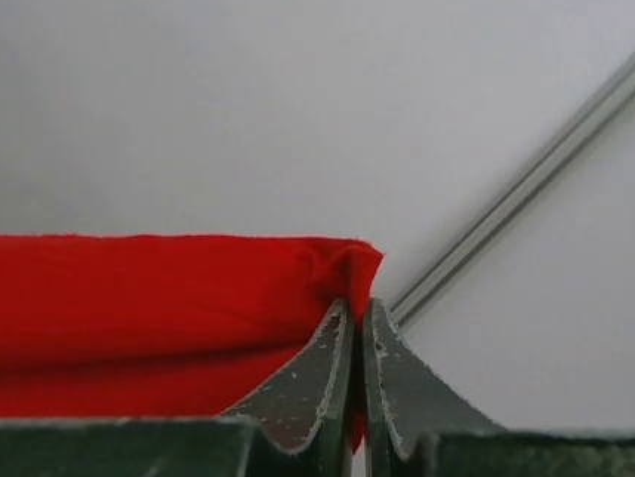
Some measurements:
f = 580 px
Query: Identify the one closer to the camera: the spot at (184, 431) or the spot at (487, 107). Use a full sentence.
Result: Between the spot at (487, 107) and the spot at (184, 431), the nearer to the camera turns out to be the spot at (184, 431).
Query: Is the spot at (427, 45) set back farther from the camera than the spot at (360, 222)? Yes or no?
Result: no
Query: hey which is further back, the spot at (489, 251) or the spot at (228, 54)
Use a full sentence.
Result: Measured from the camera, the farther of the spot at (489, 251) and the spot at (228, 54) is the spot at (489, 251).
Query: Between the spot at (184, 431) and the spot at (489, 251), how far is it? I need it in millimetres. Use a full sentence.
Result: The distance from the spot at (489, 251) to the spot at (184, 431) is 671 mm.
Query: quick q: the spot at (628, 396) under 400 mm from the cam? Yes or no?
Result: no
